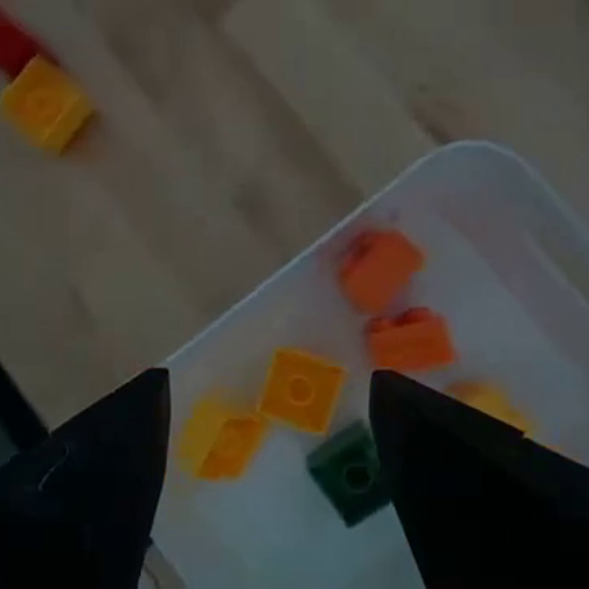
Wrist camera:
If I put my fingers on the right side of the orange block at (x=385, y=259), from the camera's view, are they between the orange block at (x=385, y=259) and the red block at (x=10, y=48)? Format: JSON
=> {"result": "no"}
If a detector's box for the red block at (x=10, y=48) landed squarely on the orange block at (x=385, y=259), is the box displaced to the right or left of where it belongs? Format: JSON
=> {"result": "right"}
